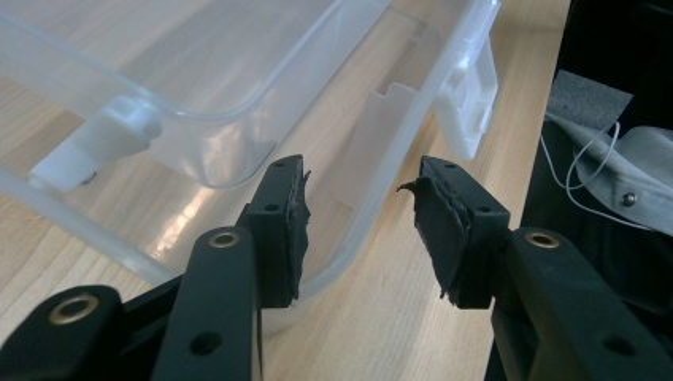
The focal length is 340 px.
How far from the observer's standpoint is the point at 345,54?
11.12 inches

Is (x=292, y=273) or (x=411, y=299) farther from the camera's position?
(x=411, y=299)

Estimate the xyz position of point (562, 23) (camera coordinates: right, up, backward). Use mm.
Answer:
(246, 180, -368)

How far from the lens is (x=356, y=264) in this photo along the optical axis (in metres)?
0.199

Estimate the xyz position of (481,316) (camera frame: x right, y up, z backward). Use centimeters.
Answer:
(8.3, -7.2, -19.4)

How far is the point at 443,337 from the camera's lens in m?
0.185

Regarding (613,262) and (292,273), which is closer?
(292,273)

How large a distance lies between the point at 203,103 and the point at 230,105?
0.018 m

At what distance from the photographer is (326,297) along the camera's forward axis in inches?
7.35

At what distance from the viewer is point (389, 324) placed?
185 mm

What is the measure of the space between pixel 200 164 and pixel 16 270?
10.1cm

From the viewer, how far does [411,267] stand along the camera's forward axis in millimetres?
203

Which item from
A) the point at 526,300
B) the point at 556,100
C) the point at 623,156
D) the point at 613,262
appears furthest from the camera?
the point at 556,100

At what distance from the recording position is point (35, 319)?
5.4cm

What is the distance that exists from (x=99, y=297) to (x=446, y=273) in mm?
76

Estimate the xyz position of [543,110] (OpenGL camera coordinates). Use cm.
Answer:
(17.8, 6.8, -29.2)

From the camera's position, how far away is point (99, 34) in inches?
9.98

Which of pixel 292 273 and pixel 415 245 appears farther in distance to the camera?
pixel 415 245

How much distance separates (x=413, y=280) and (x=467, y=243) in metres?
0.126

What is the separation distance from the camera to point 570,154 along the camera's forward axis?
34.2 cm

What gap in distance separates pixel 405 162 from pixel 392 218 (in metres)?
0.045

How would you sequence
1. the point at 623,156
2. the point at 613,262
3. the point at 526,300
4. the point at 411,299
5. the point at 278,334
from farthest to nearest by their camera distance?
the point at 623,156
the point at 613,262
the point at 411,299
the point at 278,334
the point at 526,300

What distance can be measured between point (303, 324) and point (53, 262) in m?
0.131
